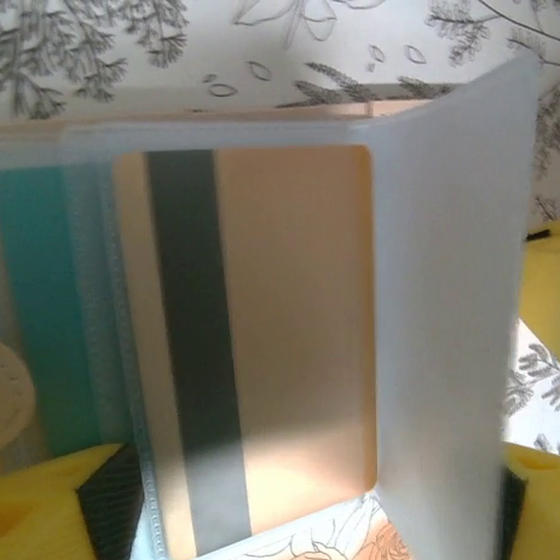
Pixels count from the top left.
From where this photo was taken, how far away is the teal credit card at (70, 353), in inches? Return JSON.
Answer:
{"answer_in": 3}
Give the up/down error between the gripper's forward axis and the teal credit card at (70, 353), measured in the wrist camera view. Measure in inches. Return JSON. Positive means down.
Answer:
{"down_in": -1}
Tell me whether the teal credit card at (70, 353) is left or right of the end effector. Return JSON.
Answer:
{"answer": "left"}
